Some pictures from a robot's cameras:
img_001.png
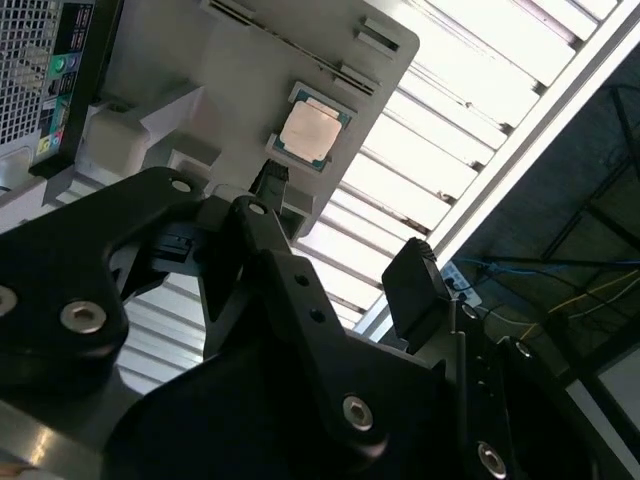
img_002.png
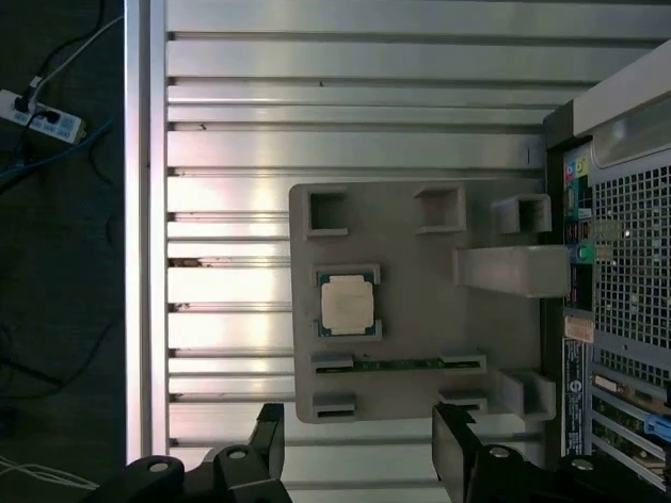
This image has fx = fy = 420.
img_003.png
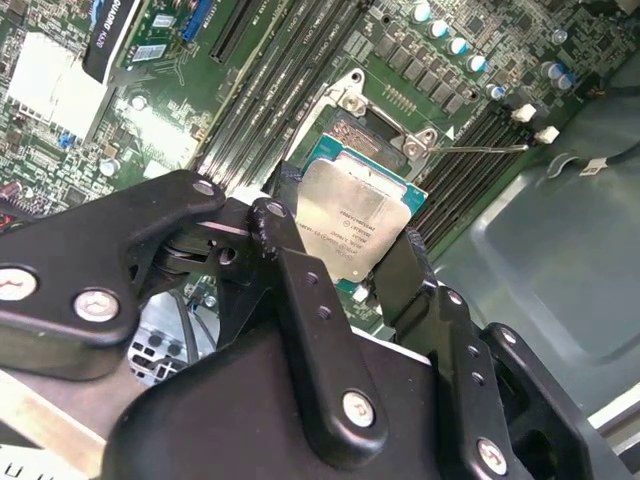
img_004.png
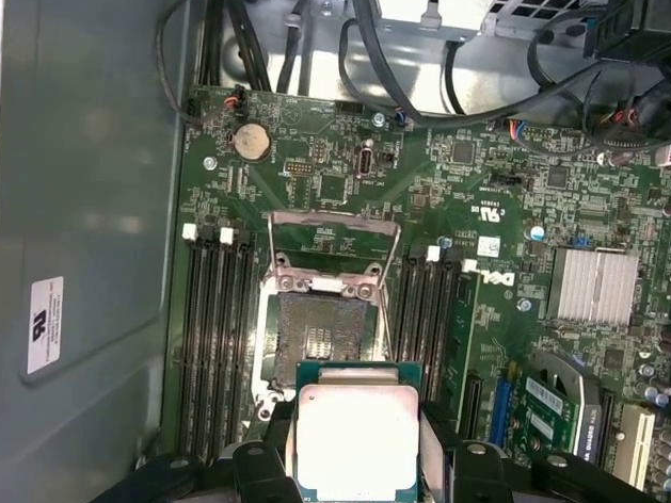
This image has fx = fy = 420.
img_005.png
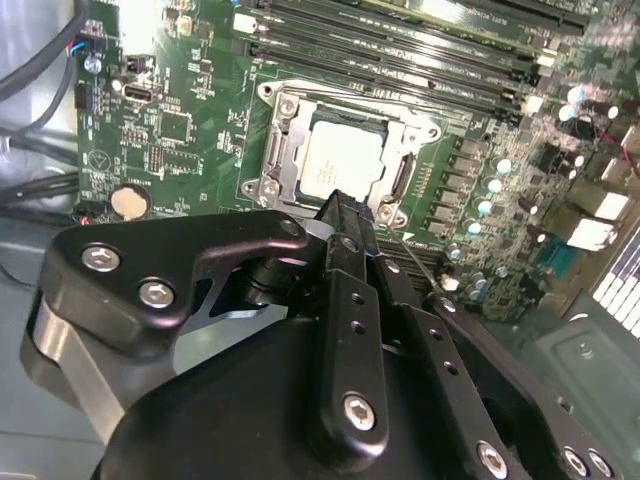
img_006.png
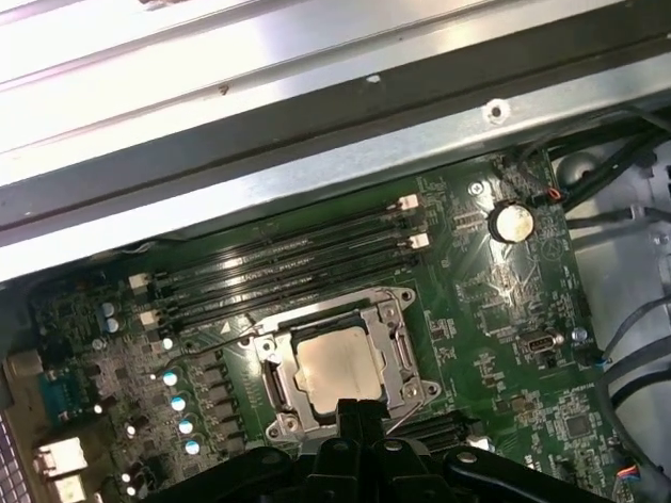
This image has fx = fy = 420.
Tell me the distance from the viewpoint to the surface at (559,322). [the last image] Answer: It's roughly 23.9 cm from the lens.
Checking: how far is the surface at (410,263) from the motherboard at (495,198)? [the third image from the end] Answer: Close to 6.5 cm.
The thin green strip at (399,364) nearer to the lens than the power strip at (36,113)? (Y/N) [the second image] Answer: Y.
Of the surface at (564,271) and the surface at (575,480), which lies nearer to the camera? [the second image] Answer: The surface at (575,480) is nearer.
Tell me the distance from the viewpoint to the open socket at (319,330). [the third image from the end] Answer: Maybe 25.0 cm.
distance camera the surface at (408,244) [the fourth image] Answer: About 25.3 cm from the camera.
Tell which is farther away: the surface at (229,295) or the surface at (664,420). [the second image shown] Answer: The surface at (229,295) is the more distant one.
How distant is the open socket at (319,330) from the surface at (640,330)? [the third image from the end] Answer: They're about 19.9 cm apart.
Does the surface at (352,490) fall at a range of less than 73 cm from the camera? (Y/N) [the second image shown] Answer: Y.
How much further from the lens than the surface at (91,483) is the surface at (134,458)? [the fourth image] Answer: 5.2 cm farther.
